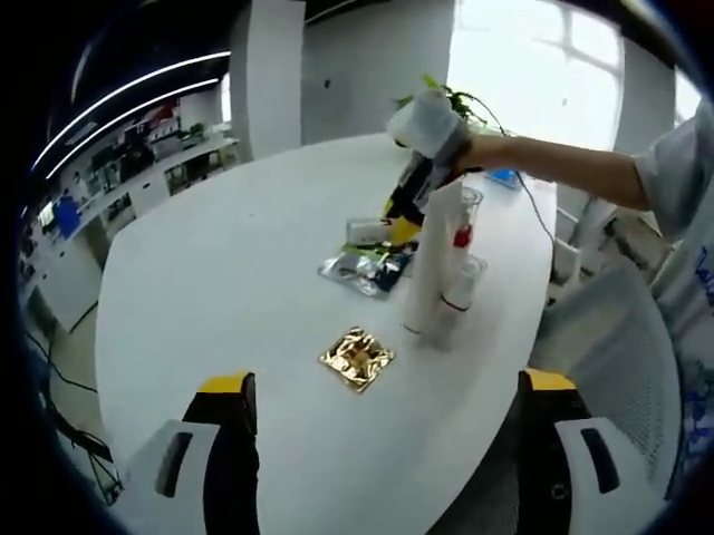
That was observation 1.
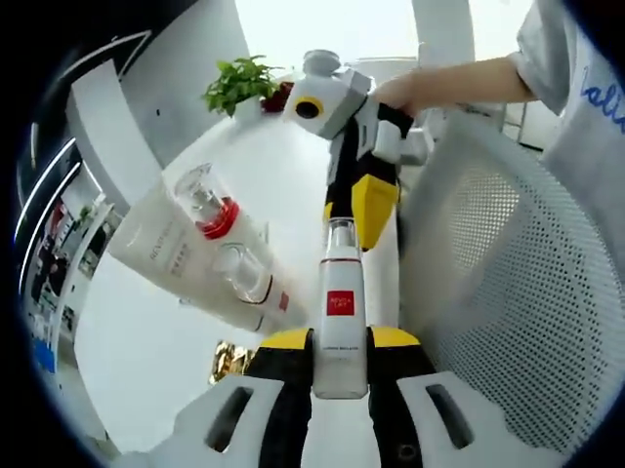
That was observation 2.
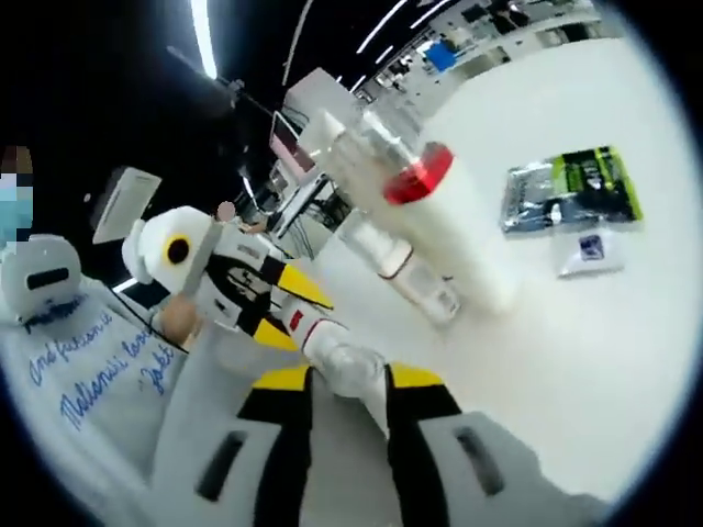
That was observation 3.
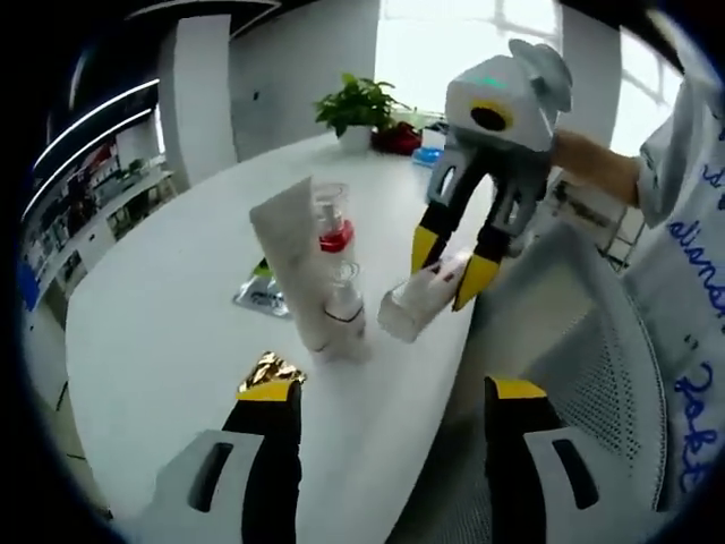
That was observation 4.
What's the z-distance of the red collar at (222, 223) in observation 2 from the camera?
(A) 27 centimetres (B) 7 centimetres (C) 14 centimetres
(C)
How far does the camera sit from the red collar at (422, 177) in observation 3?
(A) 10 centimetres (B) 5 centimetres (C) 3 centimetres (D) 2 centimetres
(A)
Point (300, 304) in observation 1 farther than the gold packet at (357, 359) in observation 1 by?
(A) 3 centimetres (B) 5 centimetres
(B)
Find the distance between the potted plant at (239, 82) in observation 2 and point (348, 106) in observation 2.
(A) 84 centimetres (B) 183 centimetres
(A)
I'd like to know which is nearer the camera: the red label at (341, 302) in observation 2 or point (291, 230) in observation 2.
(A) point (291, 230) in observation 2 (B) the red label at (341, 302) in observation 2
(B)
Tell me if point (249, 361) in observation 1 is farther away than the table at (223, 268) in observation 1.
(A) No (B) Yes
(A)
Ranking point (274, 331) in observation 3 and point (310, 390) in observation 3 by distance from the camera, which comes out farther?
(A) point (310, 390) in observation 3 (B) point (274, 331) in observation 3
(B)
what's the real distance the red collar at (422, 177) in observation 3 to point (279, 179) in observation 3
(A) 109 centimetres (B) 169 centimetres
(B)
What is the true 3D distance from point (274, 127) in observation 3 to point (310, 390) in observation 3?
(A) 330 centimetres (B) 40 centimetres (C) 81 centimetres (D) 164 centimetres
(C)
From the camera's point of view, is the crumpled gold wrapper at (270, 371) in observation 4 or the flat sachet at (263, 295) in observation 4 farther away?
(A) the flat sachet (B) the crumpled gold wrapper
(A)
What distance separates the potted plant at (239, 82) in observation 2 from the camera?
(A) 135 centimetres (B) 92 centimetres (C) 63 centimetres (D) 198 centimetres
(C)
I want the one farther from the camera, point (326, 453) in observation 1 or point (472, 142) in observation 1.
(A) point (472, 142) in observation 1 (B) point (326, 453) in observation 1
(A)
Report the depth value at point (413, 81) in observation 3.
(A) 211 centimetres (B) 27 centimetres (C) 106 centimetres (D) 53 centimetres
(A)
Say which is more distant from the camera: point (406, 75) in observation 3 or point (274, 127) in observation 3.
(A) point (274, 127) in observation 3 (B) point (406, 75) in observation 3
(B)
